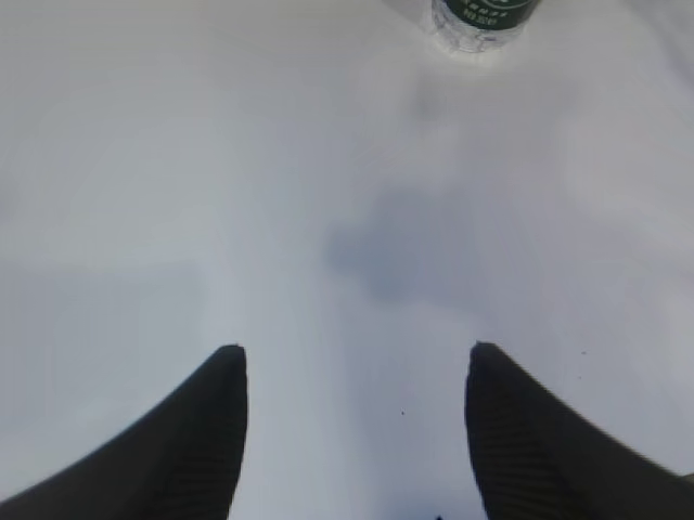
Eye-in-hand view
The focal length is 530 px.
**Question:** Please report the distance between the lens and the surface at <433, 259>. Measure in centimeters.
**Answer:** The camera is 30.0 cm from the surface at <433, 259>.

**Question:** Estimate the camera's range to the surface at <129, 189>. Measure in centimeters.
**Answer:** The surface at <129, 189> sits about 29.4 cm away.

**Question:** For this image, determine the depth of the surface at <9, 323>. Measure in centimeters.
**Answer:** It's 27.4 cm away.

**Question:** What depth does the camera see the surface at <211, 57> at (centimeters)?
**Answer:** 31.4 cm.

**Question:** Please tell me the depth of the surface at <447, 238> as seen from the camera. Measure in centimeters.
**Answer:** Looks like 30.3 cm.

